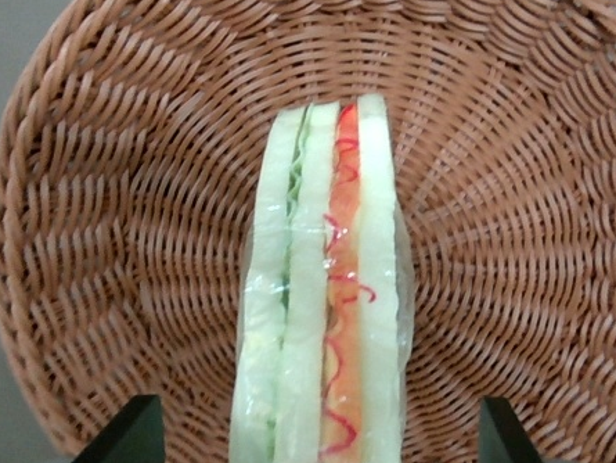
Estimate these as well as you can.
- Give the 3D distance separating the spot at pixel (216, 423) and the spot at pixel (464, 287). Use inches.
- Looks like 5.5 inches.
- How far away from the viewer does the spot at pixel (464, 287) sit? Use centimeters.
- About 24.2 centimeters from the camera.
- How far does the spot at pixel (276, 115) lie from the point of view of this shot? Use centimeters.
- Roughly 23.7 centimeters from the viewpoint.
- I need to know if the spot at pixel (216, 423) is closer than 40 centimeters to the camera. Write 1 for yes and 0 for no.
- 1
